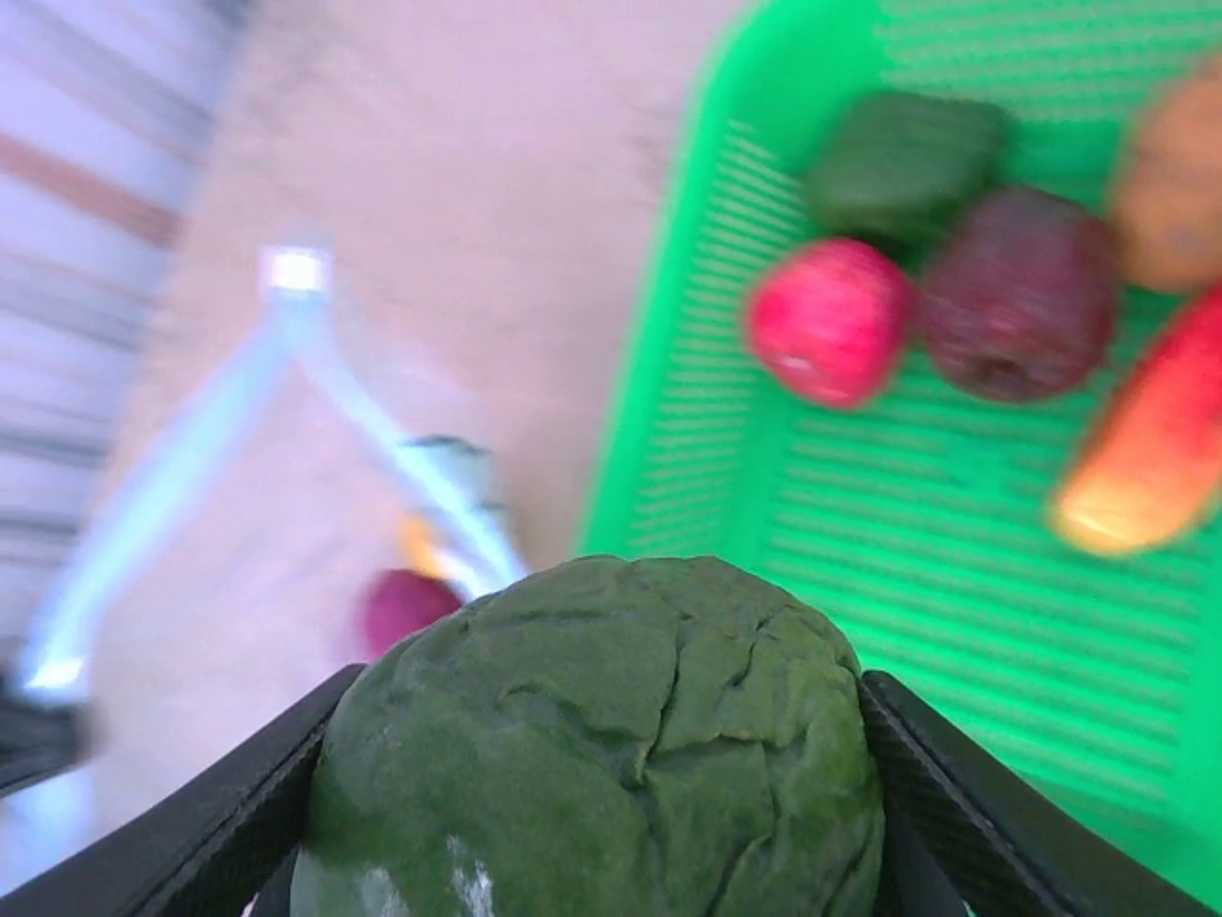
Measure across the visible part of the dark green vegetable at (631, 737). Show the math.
Real size ≈ 5.9 cm
Edges: (325, 737), (863, 737)
Apparent size = 863 - 325 = 538 px
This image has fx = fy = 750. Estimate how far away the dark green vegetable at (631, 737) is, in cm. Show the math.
Distance from the camera = focal length · real size / apparent size = 750 · 5.9 / 538 = 8.2 cm
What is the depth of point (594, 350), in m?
0.442
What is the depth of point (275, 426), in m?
0.560
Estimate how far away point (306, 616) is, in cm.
50.7
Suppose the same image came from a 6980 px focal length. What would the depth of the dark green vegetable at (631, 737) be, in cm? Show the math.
Distance from the camera = focal length · real size / apparent size = 6980 · 5.9 / 538 = 76.5 cm
